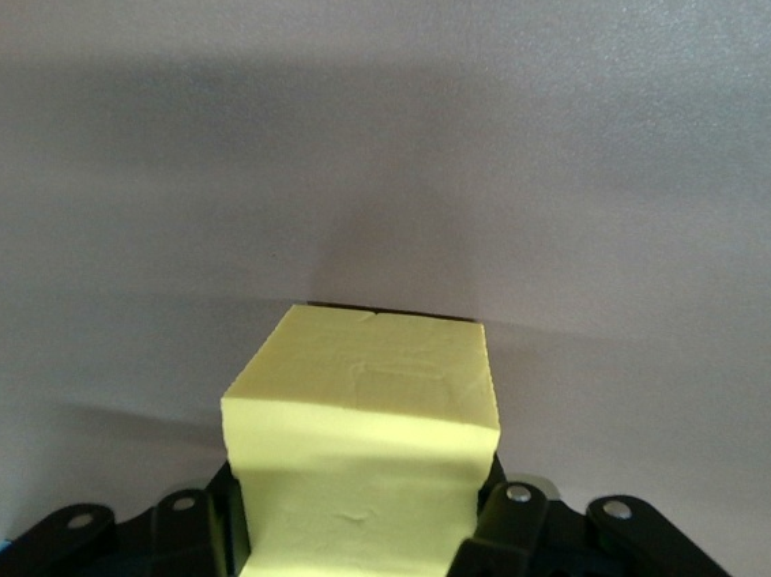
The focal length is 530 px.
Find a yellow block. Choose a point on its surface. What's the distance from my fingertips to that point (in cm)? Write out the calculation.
Where the fingertips would meet: at (367, 444), depth: about 16.4 cm
Yellow block: at (361, 419), depth: about 11.1 cm
Forward = object depth - fingertip depth = 11.1 - 16.4 = -5.3 cm
Right of the fingertips: about 0.2 cm
Down from the fingertips: about -2.4 cm
Distance = sqrt(forward^2 + right^2 + down^2) = sqrt((-5.3)^2 + 0.2^2 + (-2.4)^2) = 5.8 cm
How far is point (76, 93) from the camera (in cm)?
16.5
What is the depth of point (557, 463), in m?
0.188
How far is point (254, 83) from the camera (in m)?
0.158
